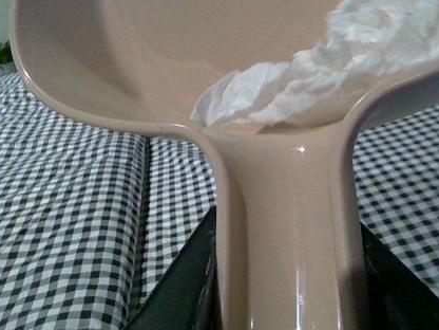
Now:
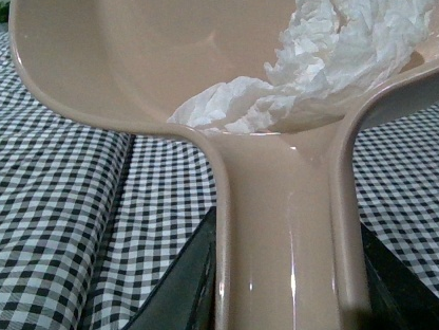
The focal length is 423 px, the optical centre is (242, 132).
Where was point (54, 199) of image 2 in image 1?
[68, 264]
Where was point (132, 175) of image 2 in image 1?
[154, 208]
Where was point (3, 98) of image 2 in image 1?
[4, 151]
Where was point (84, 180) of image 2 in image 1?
[100, 232]
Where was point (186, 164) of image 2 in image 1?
[209, 185]
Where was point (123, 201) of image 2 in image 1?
[149, 242]
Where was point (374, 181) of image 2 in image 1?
[420, 168]
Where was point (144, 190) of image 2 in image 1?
[169, 225]
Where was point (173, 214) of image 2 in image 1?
hidden
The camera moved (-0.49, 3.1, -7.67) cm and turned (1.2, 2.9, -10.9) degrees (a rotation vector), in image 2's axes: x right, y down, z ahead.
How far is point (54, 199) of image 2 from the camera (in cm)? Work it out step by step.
In image 1: (68, 264)
Lens distortion: small
With the camera's turn undone = (68, 264) rotated by (-1.2, -2.9, 10.9) degrees = (18, 239)
Disparity in y = 239 - 199 = 40 px
Pixels from centre = 239 - 132 = 107 px
Depth = (focal length * move down - pixels from centre * move ahead) / disparity = (423 * 3.1 - 107 * (-7.67)) / 40 = (1311.3 - (-820.69)) / 40 = 2131.99 / 40 = 53.3 cm
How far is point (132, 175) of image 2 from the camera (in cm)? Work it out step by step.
In image 1: (154, 208)
Lens distortion: small
With the camera's turn undone = (154, 208) rotated by (-1.2, -2.9, 10.9) degrees = (117, 198)
Disparity in y = 198 - 175 = 23 px
Pixels from centre = 198 - 132 = 66 px
Depth = (focal length * move down - pixels from centre * move ahead) / disparity = (423 * 3.1 - 66 * (-7.67)) / 23 = (1311.3 - (-506.22)) / 23 = 1817.52 / 23 = 79.0 cm
